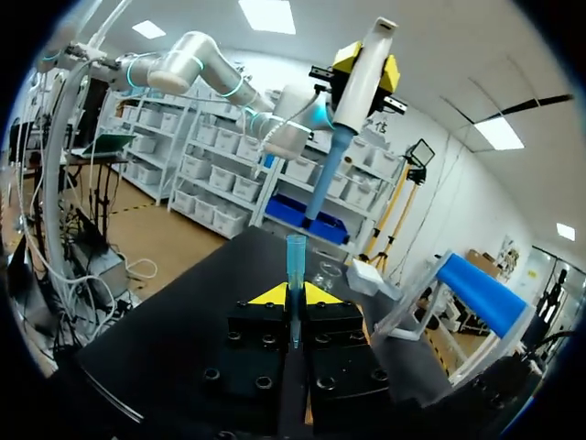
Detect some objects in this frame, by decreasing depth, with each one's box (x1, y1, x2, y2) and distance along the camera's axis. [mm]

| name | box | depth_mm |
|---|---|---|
| white storage bin | [136, 163, 162, 185] | 2123 |
| white storage bin | [132, 134, 157, 153] | 2081 |
| white storage bin | [233, 176, 262, 202] | 2019 |
| white metal shelf | [178, 172, 255, 211] | 2003 |
| white storage bin | [212, 206, 246, 237] | 1998 |
| white storage bin | [210, 165, 235, 192] | 1994 |
| white storage bin | [180, 155, 211, 179] | 1962 |
| white plastic box | [139, 108, 163, 128] | 1960 |
| white storage bin | [196, 123, 218, 146] | 1959 |
| white storage bin | [215, 128, 240, 154] | 1910 |
| white storage bin | [161, 114, 179, 133] | 1898 |
| white storage bin | [285, 157, 316, 182] | 1890 |
| white storage bin | [236, 137, 259, 162] | 1847 |
| white storage bin | [344, 176, 375, 210] | 1835 |
| white storage bin | [344, 138, 371, 164] | 1807 |
| white storage bin | [328, 173, 349, 198] | 1773 |
| white storage bin | [366, 148, 400, 177] | 1766 |

